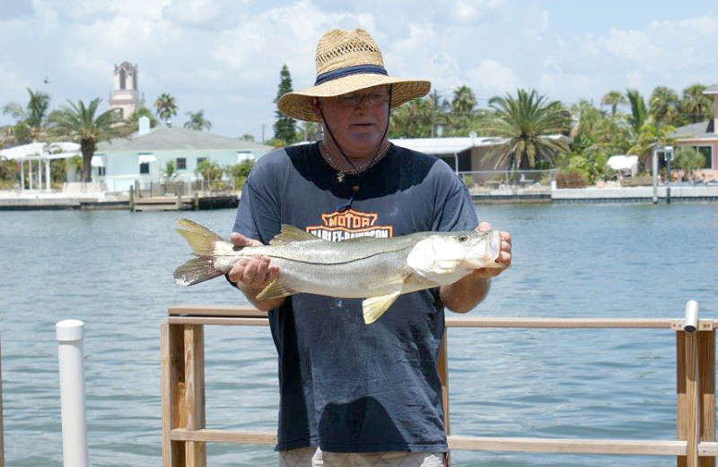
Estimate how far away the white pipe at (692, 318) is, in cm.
434.8
